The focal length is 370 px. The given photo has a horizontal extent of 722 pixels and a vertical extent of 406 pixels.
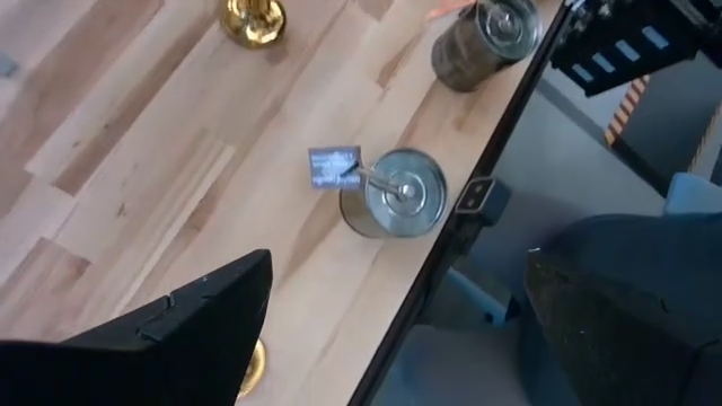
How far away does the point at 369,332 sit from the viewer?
382 millimetres

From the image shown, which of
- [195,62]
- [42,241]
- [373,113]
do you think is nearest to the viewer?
[42,241]

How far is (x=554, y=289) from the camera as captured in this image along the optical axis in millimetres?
90

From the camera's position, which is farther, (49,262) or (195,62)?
(195,62)

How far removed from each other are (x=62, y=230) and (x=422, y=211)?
31.0 cm

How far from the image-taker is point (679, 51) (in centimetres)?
56.3

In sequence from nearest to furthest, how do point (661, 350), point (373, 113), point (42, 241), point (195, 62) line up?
point (661, 350) → point (42, 241) → point (195, 62) → point (373, 113)

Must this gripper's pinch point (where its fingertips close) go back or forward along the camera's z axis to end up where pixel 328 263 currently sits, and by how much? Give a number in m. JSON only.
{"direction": "forward", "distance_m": 0.266}

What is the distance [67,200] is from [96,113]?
81mm

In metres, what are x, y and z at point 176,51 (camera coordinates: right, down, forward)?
(-0.179, -0.149, 0.348)

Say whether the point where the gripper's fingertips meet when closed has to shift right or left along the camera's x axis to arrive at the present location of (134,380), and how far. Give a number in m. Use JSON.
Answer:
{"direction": "left", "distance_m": 0.043}

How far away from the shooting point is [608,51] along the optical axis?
628mm

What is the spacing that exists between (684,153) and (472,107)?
2.131m

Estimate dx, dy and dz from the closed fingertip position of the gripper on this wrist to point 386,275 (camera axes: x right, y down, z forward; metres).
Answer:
(0.014, 0.055, 0.282)

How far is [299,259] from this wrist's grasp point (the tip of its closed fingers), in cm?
27.0

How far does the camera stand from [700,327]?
62mm

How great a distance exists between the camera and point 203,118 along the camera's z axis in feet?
1.150

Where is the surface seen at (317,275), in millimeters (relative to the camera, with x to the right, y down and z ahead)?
(-47, 70, 371)

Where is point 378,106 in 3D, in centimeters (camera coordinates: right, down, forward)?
(1.7, -11.0, 40.3)

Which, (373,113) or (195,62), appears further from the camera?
(373,113)

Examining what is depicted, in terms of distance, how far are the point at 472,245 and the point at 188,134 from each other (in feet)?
0.986

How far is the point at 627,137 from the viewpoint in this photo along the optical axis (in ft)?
5.853

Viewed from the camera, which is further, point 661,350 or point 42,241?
point 42,241

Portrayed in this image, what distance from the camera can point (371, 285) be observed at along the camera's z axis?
0.387 meters

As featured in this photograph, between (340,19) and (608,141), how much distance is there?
5.852 feet

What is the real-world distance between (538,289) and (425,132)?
338mm

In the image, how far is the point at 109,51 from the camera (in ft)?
1.088
